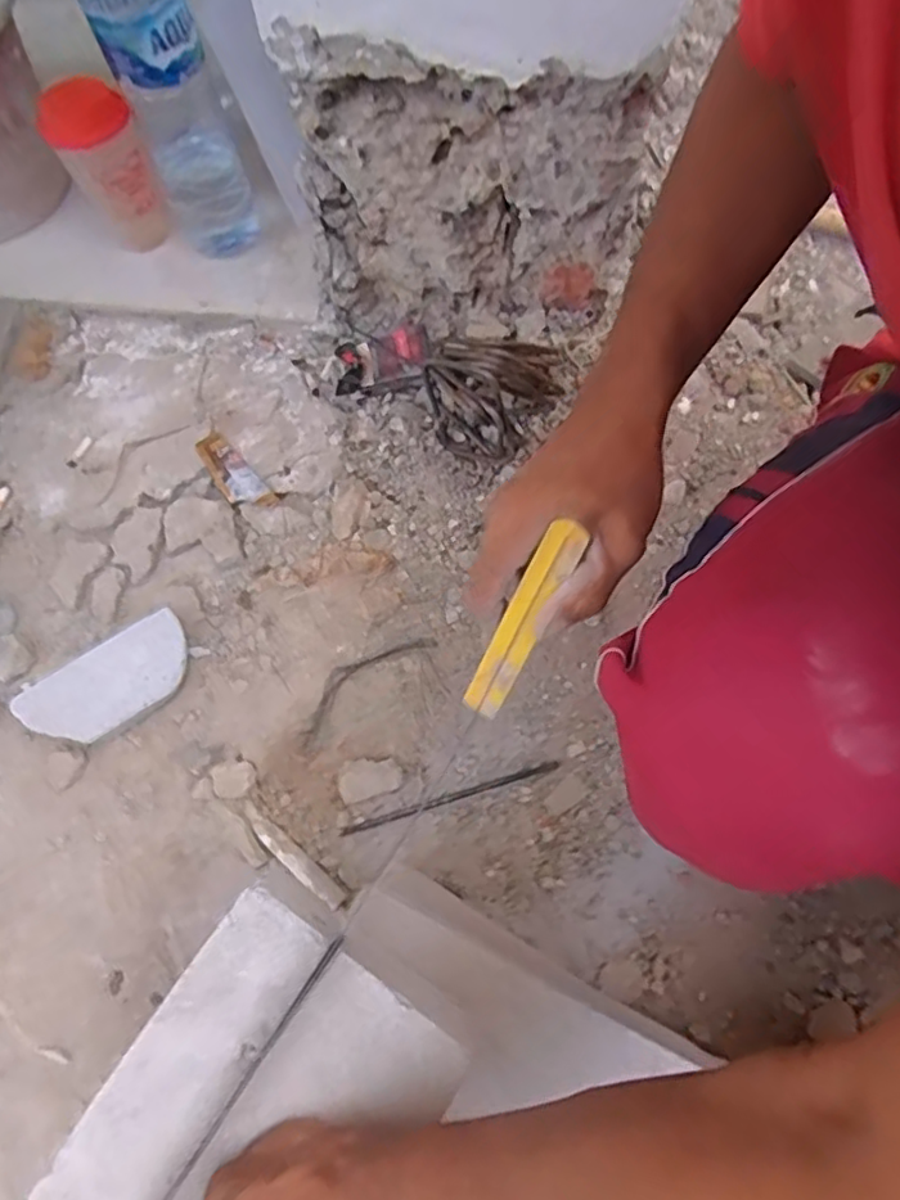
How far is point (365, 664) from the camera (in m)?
0.677
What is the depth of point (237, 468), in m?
0.727
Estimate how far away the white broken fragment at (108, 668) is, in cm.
67.0
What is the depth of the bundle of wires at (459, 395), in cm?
68.9
